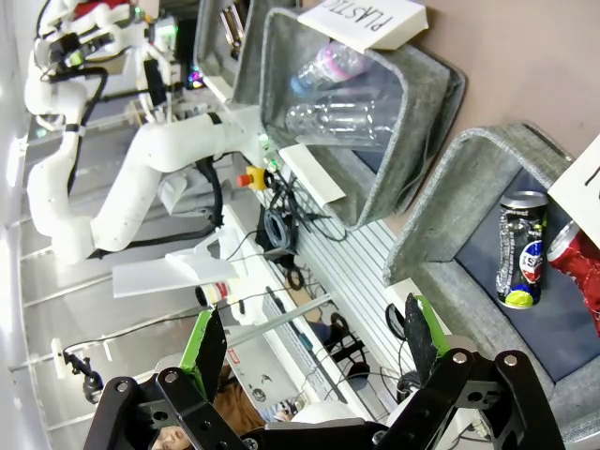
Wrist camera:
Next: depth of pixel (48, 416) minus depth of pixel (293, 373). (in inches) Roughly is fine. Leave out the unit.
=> 25
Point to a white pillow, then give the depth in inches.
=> No white pillow in this image.
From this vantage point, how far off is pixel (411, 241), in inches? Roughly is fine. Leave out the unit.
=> 14
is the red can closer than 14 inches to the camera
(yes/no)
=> Yes.
